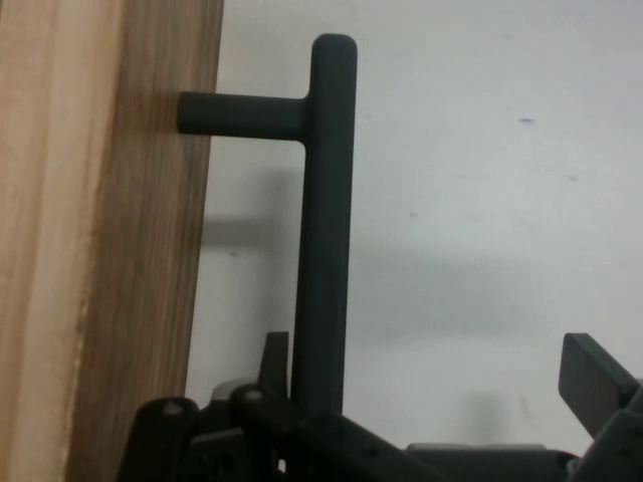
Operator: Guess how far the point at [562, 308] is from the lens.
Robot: 9.6 in
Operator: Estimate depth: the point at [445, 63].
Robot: 10.6 in
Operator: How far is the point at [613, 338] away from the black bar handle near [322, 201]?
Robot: 5.7 in
